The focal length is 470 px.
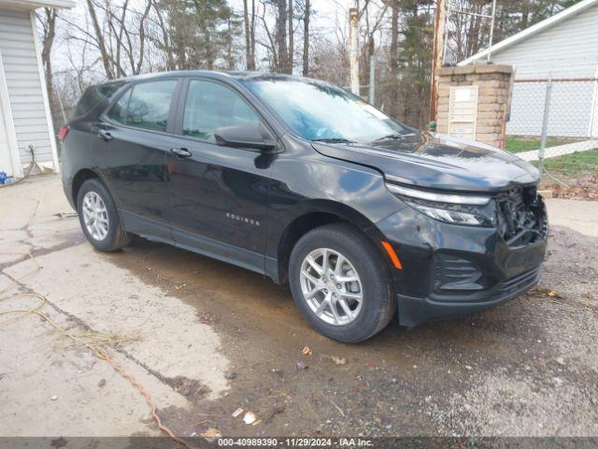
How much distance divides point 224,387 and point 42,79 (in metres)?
9.65

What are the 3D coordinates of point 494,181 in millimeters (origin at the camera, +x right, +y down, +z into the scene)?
(1130, -251, 2699)

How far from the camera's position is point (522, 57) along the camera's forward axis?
17.5m

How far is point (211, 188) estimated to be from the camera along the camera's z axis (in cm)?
352

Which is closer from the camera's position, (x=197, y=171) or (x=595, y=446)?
(x=595, y=446)

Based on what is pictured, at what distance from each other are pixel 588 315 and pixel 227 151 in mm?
2902

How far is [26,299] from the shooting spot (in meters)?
3.82

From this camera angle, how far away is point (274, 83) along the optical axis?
3742 millimetres

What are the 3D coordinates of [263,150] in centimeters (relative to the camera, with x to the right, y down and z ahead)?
(-25, -51, 322)

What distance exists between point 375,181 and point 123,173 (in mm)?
2536

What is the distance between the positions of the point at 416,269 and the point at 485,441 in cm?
90

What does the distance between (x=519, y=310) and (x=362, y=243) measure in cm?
153

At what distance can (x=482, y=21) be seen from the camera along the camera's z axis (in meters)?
24.6

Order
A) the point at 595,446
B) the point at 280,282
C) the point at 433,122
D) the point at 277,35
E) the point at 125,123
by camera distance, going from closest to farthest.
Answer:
the point at 595,446 → the point at 280,282 → the point at 125,123 → the point at 433,122 → the point at 277,35

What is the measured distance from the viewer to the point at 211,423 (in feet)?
7.73

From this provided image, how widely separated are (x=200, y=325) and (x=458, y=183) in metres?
2.01

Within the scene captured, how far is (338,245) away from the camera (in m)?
2.88

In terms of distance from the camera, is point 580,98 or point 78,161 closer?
point 78,161

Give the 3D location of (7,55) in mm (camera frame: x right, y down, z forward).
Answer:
(-5799, -3360, 9312)

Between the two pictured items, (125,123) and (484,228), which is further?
(125,123)

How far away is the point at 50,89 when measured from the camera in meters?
20.9

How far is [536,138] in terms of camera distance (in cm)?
1559

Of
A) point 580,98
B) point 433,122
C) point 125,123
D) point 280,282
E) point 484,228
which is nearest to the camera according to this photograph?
point 484,228
